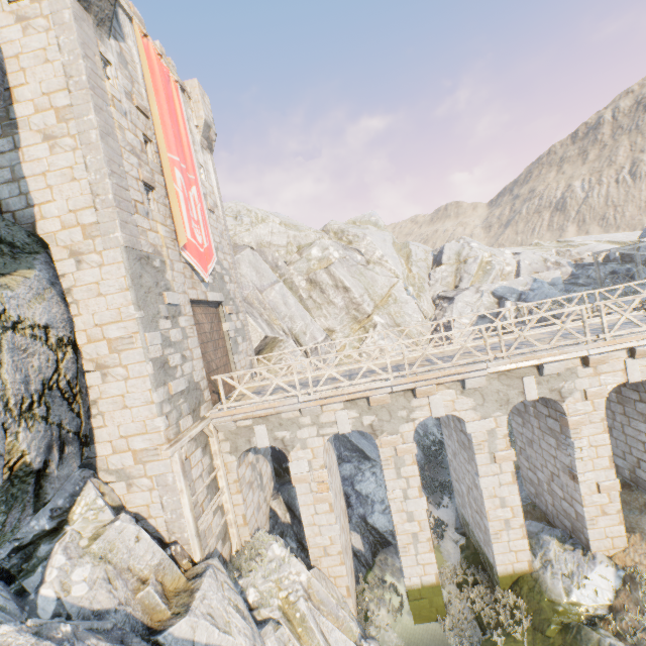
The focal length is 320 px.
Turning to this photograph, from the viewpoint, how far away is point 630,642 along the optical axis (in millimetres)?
8391

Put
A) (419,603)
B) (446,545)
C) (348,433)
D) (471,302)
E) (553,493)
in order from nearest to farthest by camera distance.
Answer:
(419,603) < (553,493) < (446,545) < (348,433) < (471,302)

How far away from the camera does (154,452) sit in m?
8.49

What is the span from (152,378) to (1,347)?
3.11 metres

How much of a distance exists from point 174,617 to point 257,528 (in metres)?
5.32

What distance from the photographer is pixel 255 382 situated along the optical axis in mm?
14953

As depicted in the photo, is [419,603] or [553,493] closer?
[419,603]

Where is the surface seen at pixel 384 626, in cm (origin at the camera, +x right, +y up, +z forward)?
(204, -1012, 1078)

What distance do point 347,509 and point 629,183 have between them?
303ft

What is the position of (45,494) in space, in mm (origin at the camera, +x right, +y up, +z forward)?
(-5301, -3273, 6180)

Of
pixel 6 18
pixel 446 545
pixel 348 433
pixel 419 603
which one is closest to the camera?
pixel 6 18

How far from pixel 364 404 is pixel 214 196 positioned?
41.2ft

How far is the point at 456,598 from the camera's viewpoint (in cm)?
1140

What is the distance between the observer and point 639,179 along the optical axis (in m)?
67.6

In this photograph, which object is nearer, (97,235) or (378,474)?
(97,235)

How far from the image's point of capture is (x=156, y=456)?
8492mm

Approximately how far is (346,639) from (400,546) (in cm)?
291

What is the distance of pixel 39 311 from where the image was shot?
711 centimetres

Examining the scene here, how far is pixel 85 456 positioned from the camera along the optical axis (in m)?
7.86

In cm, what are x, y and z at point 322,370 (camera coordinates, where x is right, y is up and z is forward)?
(-2, -213, 1438)

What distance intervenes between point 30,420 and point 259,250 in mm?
21020

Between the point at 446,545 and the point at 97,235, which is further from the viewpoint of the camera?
the point at 446,545

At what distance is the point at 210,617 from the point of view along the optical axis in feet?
23.0
